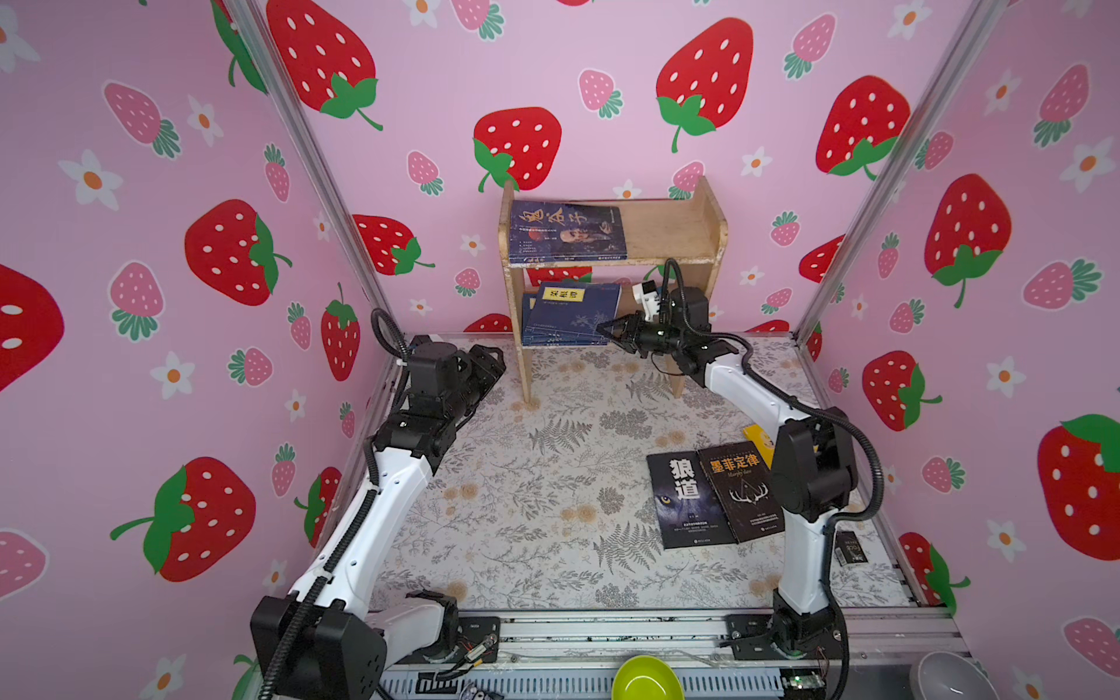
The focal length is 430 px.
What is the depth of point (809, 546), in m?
0.59
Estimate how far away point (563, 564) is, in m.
0.84
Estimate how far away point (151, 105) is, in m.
0.56
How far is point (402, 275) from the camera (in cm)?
112.4
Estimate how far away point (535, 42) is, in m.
0.75
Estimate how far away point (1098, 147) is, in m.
0.55
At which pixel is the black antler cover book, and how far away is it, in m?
(734, 472), 0.946 m
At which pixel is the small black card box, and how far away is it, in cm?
(854, 553), 83.4 cm
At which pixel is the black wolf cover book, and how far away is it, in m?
(689, 514), 0.886 m
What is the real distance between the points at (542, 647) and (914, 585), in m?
0.75
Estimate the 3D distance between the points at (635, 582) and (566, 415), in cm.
41.2
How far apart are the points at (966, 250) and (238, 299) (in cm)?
123.2
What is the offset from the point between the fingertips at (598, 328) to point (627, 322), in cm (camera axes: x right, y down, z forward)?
5.5, -0.5, -4.6
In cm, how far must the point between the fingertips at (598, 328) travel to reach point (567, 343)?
8.1
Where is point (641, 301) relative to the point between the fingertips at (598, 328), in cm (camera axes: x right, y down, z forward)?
8.3, -4.9, -3.3
